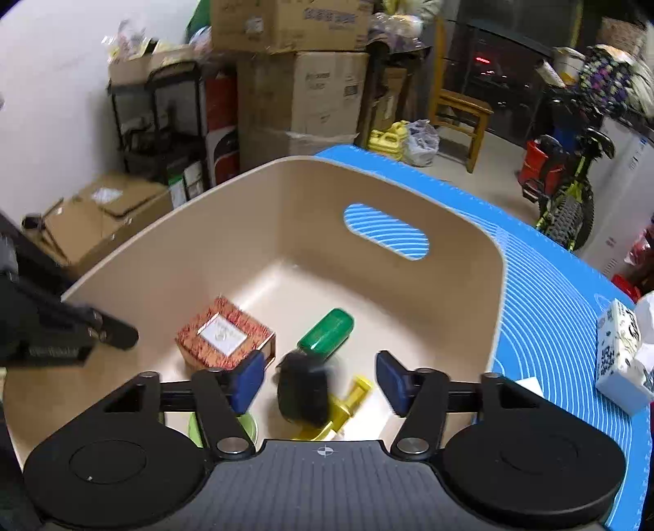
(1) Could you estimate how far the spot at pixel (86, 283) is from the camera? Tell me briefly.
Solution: About 13.8 cm.
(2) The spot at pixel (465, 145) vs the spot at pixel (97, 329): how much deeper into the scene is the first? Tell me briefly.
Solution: My estimate is 184.7 cm.
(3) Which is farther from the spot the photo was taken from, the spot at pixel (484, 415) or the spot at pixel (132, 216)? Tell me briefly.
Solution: I think the spot at pixel (132, 216).
